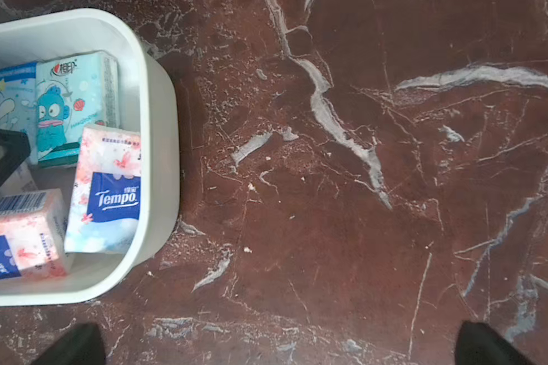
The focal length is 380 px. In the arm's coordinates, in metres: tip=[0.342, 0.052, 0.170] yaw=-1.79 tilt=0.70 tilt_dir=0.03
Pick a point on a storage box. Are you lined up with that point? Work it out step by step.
Storage box: pixel (160, 157)
Going straight down, the gripper lands at: (327, 264)
Error right in the picture: about -0.096 m
Error up in the picture: about 0.060 m
Picture right, in the arm's axes = (cos(yaw), sin(yaw)) = (cos(-1.79), sin(-1.79)) = (-0.217, -0.976)
Picture up, in the arm's axes = (-sin(yaw), cos(yaw)) = (0.976, -0.217)
Move = error right * picture right + error up * picture up = -0.096 * (-0.217, -0.976) + 0.060 * (0.976, -0.217) = (0.079, 0.081) m
Goal = tip + move = (0.342, 0.052) + (0.079, 0.081) = (0.421, 0.133) m
Distance to move = sqrt(0.079^2 + 0.081^2) = 0.113 m
Lined up (within 0.02 m)? 0.113 >= 0.02, so no
